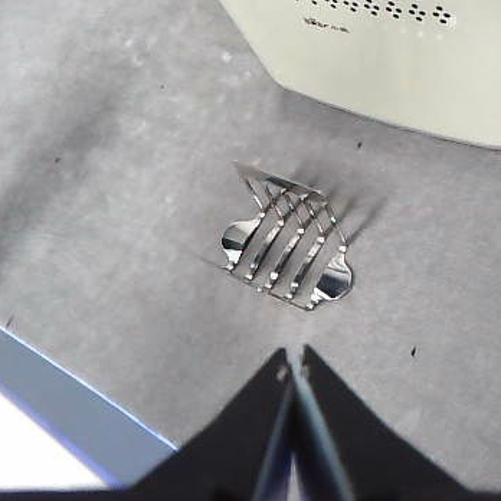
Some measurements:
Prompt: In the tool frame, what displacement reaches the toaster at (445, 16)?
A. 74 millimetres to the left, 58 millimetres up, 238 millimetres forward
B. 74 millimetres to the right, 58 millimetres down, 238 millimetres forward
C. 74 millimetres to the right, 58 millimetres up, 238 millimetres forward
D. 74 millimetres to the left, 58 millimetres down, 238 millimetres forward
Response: C

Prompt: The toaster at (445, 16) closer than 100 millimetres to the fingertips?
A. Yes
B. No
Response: B

